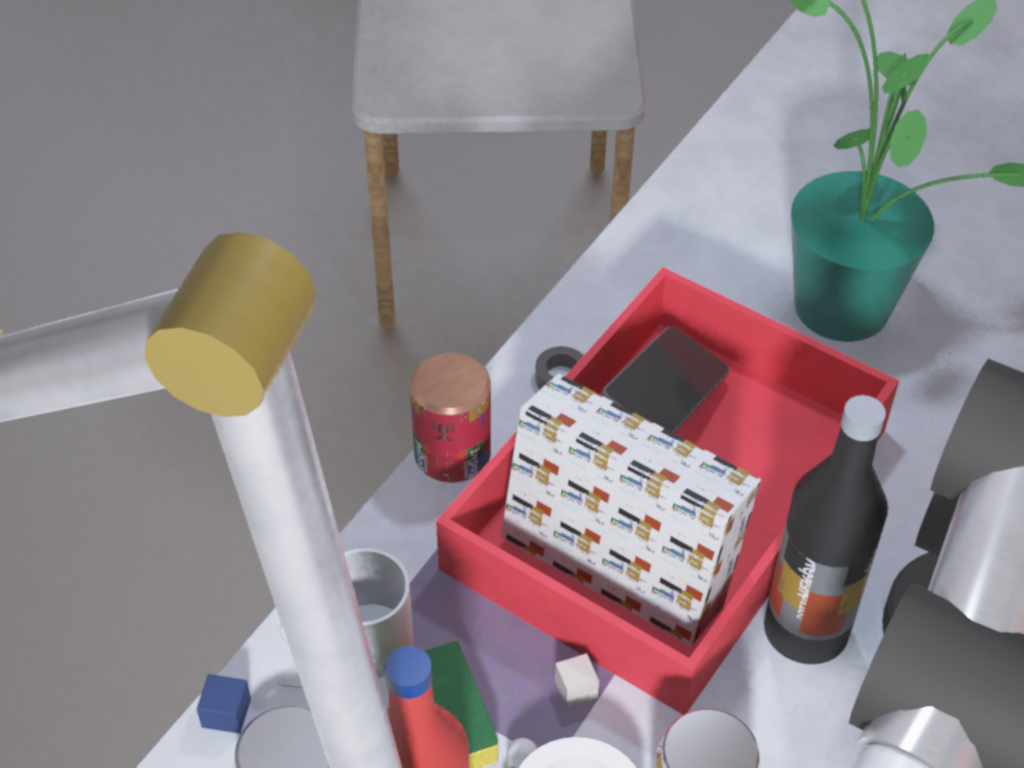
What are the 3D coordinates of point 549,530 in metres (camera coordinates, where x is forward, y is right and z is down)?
(1.440, 0.033, 0.130)

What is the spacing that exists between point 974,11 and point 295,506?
94.5cm

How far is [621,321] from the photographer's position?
1575mm

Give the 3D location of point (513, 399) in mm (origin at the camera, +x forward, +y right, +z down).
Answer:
(1608, 1, 15)

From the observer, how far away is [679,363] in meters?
1.576

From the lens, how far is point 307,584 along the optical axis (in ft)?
2.686

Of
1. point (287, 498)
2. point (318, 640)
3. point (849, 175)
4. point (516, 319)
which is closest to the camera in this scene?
point (287, 498)

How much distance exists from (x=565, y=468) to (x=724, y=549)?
0.151 meters

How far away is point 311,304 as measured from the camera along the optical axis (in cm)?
72.0

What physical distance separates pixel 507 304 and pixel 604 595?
1389 millimetres

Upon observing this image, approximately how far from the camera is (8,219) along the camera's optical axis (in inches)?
114.85

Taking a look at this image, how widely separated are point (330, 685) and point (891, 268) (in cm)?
85.5

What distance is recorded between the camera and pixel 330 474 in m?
2.551

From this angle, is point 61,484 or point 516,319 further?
point 516,319

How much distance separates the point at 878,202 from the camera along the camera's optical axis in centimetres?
161.2

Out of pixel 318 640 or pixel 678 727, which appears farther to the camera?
pixel 678 727

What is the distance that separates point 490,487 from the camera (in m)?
1.471
